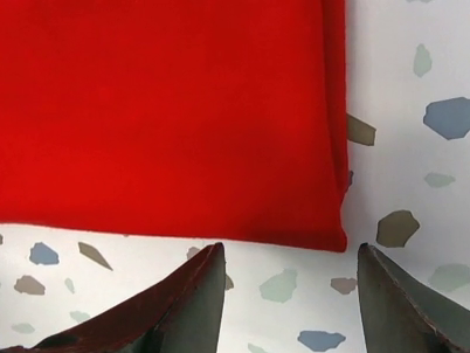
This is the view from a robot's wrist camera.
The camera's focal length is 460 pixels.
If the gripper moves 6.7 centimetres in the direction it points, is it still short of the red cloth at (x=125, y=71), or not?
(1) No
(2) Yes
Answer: (1)
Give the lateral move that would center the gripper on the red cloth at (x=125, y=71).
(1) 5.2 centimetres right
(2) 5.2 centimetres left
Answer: (2)
